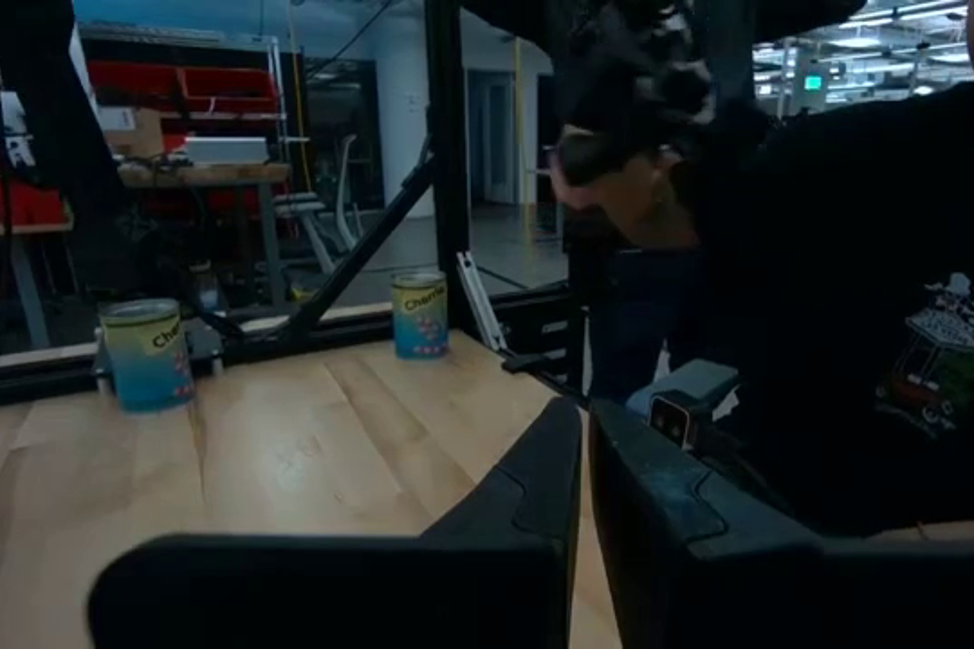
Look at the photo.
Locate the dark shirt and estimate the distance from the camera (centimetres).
(897, 287), 45.5 centimetres

